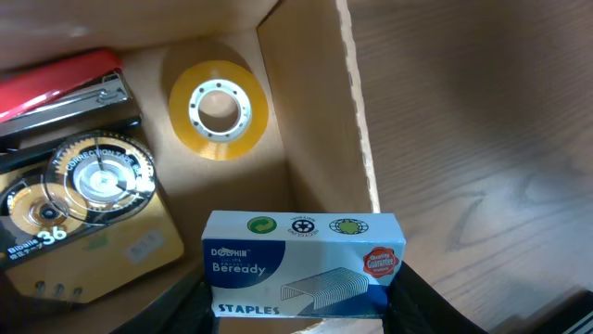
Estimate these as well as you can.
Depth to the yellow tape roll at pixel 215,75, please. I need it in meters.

The camera is 0.165 meters from the yellow tape roll at pixel 215,75.

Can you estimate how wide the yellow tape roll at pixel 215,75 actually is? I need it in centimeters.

I'd put it at 5.4 centimeters.

